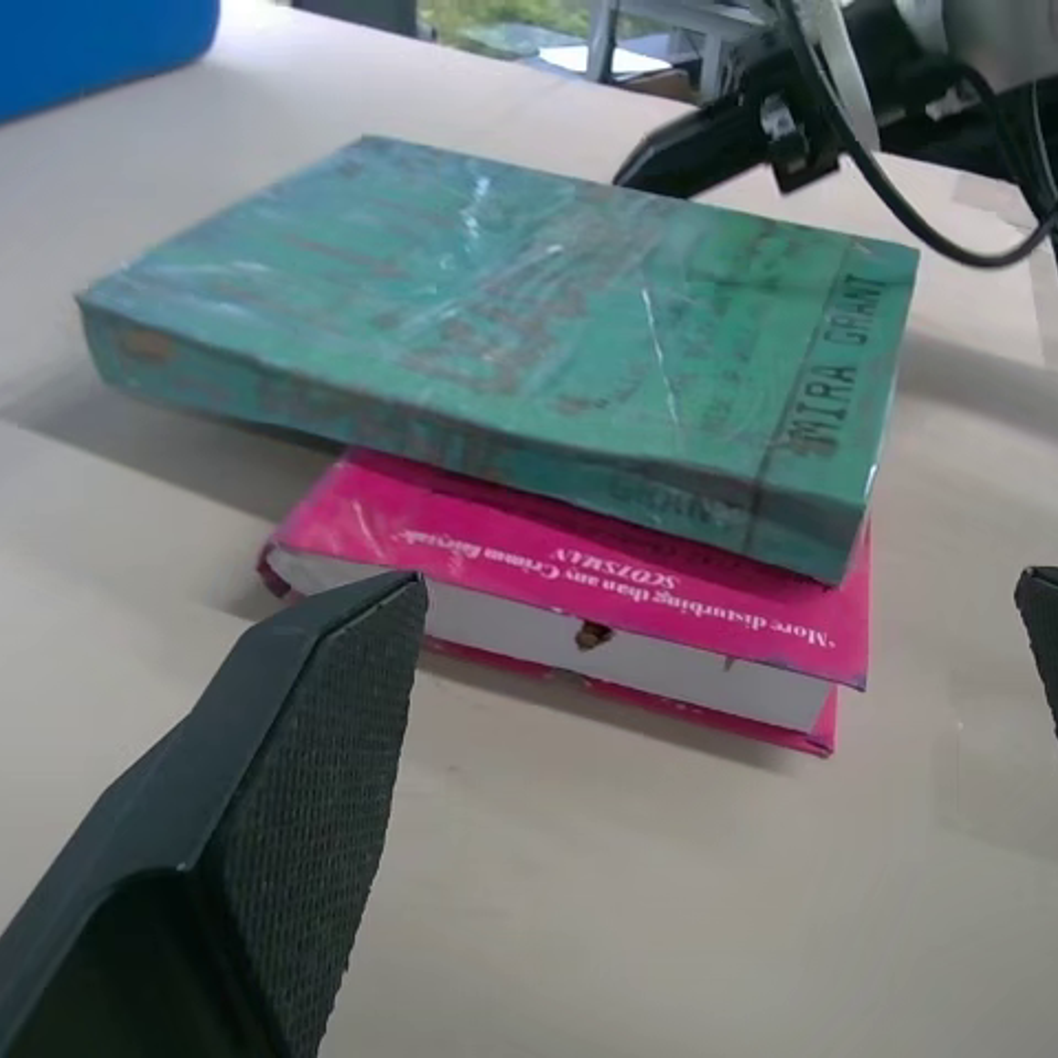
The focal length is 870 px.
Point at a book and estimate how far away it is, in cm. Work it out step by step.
Pixel: (671, 364)
Opposite edges: (152, 250), (885, 419)
Size in pixels = √((885 − 152)² + (419 − 250)²) = 752 px
Real size ≈ 22.2 cm
Distance from the camera = focal length × real size / size in pixels = 870 × 22.2 / 752 = 25.7 cm
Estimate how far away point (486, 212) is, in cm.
31.1
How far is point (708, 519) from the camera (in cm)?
21.7
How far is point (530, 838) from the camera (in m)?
0.18
